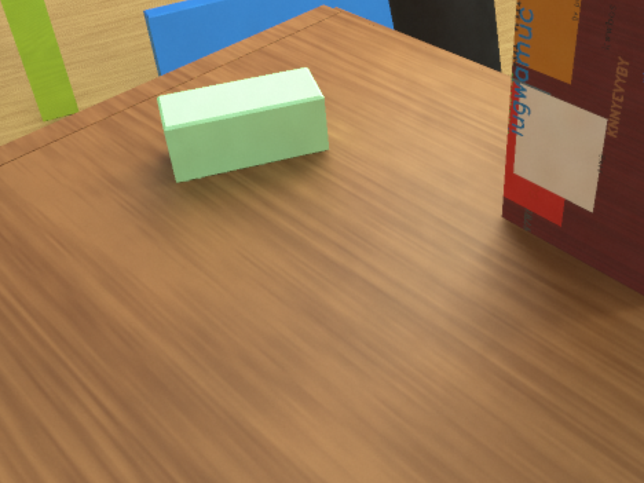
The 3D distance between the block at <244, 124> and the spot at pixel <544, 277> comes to 14.6 centimetres.
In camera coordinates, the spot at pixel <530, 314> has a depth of 28.4 centimetres.
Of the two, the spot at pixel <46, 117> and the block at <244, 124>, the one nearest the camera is the block at <244, 124>.
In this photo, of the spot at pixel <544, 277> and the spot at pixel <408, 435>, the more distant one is the spot at pixel <544, 277>.
